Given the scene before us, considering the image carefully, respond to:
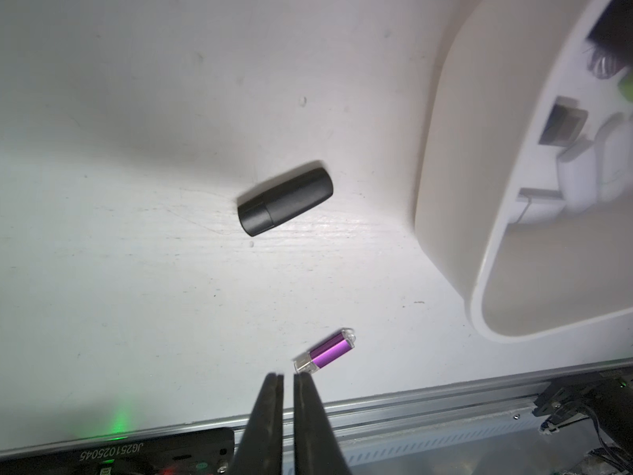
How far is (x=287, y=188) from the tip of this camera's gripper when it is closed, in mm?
85

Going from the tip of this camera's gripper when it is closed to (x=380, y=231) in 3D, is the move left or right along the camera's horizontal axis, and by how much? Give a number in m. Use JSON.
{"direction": "right", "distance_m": 0.049}

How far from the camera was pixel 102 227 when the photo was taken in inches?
4.84

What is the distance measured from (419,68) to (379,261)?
0.108 metres

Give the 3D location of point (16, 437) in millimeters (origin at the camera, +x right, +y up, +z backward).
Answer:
(-215, -134, -172)

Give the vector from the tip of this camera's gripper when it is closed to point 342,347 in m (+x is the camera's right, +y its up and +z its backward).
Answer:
(0.029, -0.031, -0.118)

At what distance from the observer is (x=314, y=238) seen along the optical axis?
0.163 metres

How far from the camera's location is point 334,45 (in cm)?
11.6

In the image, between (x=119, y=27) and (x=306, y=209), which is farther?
(x=306, y=209)

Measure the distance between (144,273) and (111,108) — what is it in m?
0.080

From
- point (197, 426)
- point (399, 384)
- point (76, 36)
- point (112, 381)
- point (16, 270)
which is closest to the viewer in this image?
point (76, 36)

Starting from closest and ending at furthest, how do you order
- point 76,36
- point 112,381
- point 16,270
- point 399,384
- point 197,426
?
point 76,36 < point 16,270 < point 112,381 < point 197,426 < point 399,384

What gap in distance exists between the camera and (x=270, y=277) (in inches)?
6.60

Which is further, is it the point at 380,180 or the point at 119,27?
the point at 380,180

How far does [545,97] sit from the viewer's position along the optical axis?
88 mm

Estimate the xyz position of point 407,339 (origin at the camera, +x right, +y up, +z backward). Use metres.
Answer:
(0.079, -0.084, -0.244)

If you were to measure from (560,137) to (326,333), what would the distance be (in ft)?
0.628

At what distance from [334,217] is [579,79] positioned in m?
0.150

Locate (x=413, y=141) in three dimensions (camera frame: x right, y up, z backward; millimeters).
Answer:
(52, 49, -151)

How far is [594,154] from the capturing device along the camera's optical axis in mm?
188

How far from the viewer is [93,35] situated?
0.090m

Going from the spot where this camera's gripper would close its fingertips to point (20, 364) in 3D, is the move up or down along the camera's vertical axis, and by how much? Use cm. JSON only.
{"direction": "down", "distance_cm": 2.3}

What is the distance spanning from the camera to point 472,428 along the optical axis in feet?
1.255

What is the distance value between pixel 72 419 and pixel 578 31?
0.322 meters

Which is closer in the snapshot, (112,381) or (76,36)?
(76,36)

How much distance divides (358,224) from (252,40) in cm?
10.5

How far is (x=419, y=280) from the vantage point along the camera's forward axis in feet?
0.688
